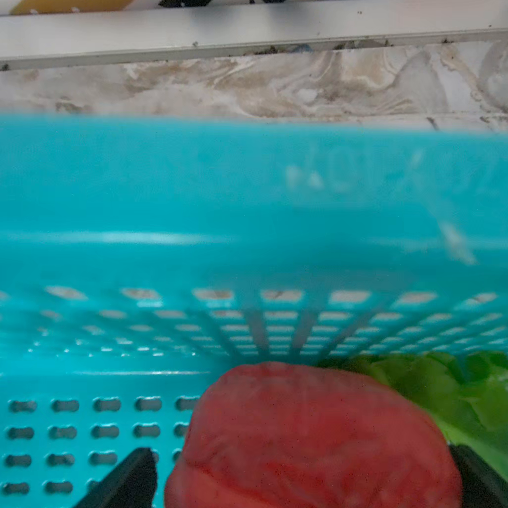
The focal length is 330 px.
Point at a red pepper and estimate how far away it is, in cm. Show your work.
Pixel: (314, 482)
Edges: (174, 468), (455, 468)
Size in the image = 455 - 174 = 281 px
Real size: about 7.1 cm
Distance from the camera = focal length * real size / size in the image = 330 * 7.1 / 281 = 8.3 cm
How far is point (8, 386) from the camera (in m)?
0.123
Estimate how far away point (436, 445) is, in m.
0.081
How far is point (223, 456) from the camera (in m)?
0.082
